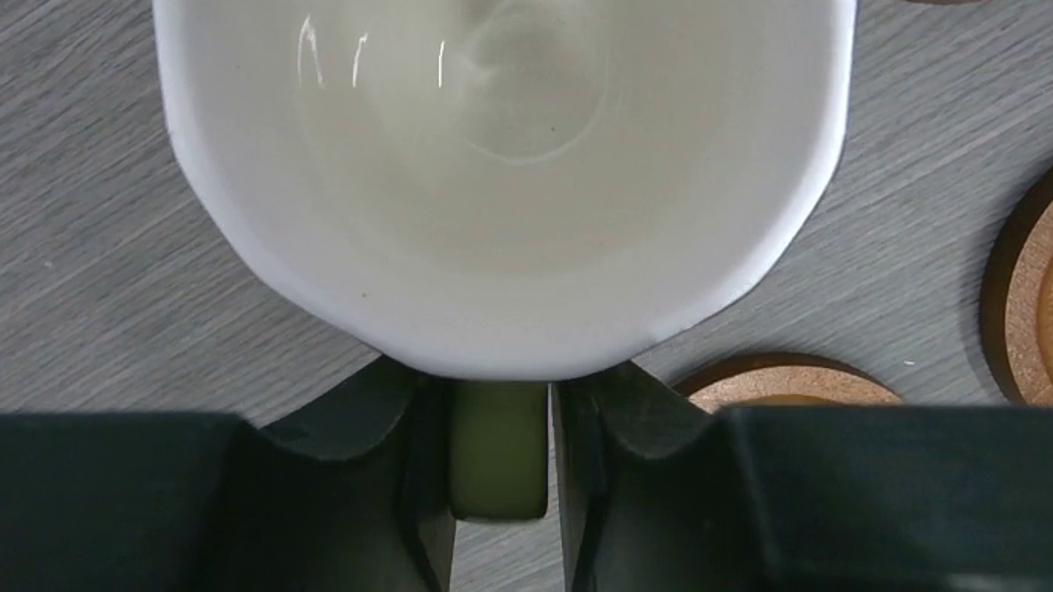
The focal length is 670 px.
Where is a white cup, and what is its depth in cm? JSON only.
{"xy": [507, 51], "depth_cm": 11.2}
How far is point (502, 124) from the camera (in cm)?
11.2
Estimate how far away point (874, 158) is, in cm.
19.5
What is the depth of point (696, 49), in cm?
9.3
